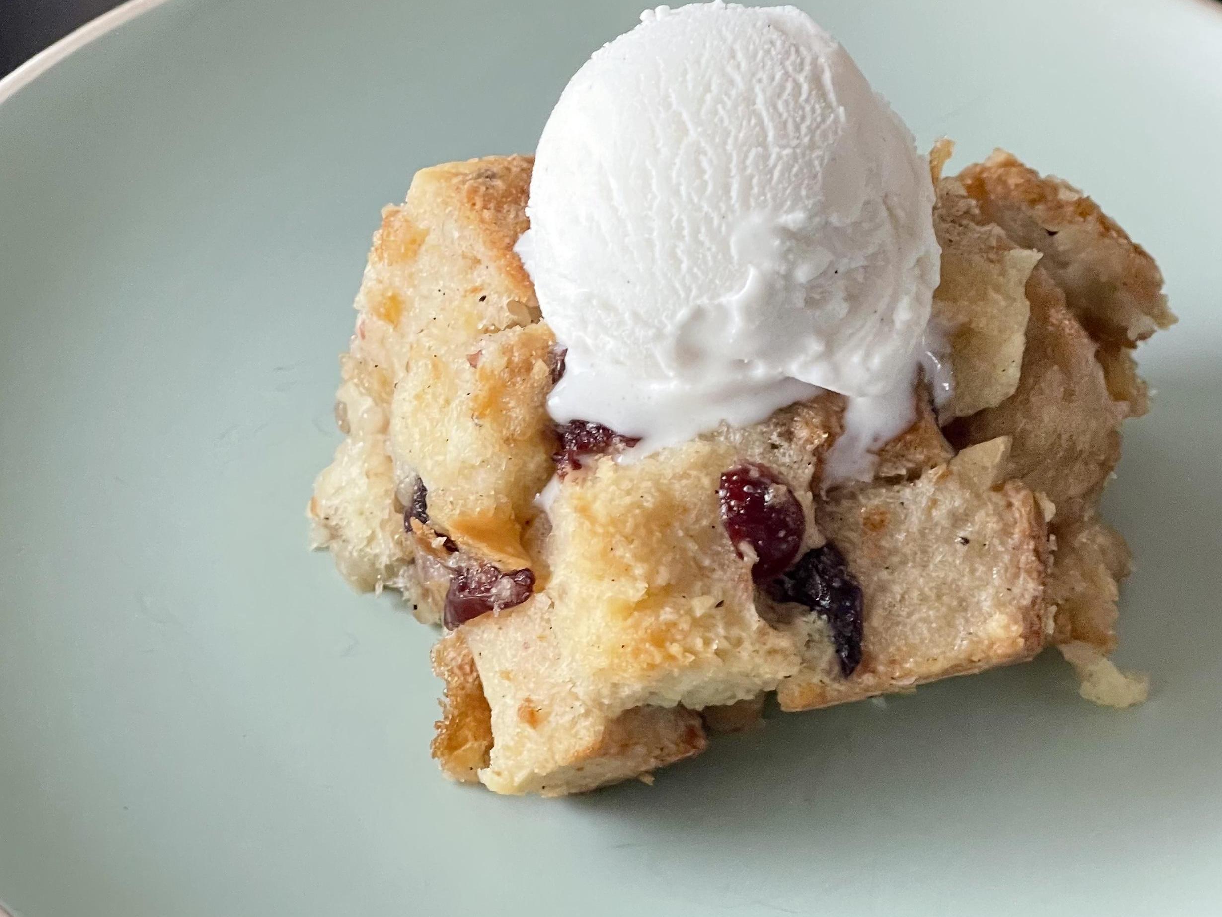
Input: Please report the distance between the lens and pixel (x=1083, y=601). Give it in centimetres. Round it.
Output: about 33 cm
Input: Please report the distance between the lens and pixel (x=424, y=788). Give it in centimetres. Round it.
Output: about 32 cm
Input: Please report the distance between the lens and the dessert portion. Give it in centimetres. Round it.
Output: about 32 cm
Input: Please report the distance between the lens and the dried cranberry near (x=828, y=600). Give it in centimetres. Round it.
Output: about 31 cm
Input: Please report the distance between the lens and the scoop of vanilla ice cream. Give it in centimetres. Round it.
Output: about 31 cm
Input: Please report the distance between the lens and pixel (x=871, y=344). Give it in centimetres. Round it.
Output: about 32 cm
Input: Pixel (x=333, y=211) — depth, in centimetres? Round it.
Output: about 40 cm
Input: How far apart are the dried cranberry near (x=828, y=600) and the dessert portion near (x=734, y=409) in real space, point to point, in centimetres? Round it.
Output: about 3 cm
